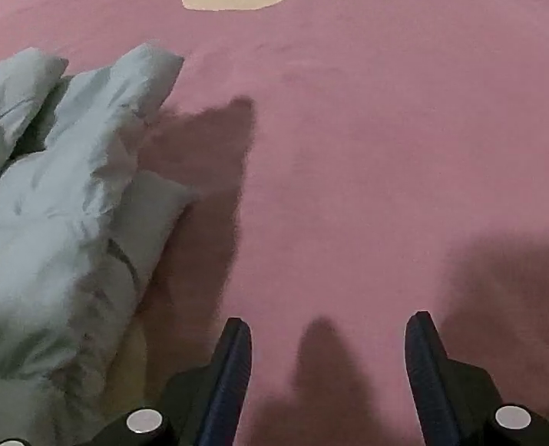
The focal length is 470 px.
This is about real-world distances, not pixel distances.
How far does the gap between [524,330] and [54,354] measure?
15.5 centimetres

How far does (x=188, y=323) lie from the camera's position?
0.172 metres

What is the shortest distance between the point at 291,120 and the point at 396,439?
16.4cm

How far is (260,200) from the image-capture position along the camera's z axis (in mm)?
206

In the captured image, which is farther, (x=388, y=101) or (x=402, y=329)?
(x=388, y=101)

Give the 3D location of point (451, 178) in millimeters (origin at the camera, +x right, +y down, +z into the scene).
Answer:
(78, -20, 195)

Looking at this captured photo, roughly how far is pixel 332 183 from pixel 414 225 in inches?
1.67

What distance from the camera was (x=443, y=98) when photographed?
23.0 centimetres

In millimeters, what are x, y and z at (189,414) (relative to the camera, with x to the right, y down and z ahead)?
(-16, 35, 81)

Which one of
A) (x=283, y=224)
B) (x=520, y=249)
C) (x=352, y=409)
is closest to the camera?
(x=352, y=409)

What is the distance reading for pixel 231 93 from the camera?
0.264m

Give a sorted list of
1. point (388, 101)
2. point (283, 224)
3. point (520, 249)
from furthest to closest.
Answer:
point (388, 101), point (283, 224), point (520, 249)

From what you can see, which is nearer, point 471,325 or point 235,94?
point 471,325

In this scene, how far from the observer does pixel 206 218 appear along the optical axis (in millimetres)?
204

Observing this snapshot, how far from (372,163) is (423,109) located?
0.048 m

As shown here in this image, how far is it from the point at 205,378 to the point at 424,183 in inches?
5.50

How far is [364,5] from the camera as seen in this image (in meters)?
0.310

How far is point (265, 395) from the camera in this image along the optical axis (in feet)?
0.492

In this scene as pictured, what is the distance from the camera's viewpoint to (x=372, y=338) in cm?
15.6

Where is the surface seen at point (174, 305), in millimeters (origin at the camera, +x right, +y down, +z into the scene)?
(-39, 32, 179)

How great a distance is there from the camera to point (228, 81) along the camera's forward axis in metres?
0.273

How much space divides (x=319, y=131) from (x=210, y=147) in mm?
56

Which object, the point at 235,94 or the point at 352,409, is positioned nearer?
the point at 352,409
